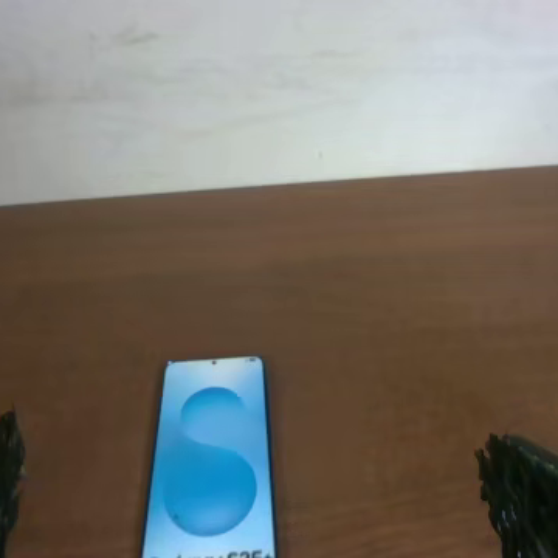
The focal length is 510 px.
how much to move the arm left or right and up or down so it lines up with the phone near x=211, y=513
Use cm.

Needs 2.9 centimetres to the left and 17.4 centimetres down to point at the phone.

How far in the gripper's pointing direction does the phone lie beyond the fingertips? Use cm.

Something like 12.8 centimetres.

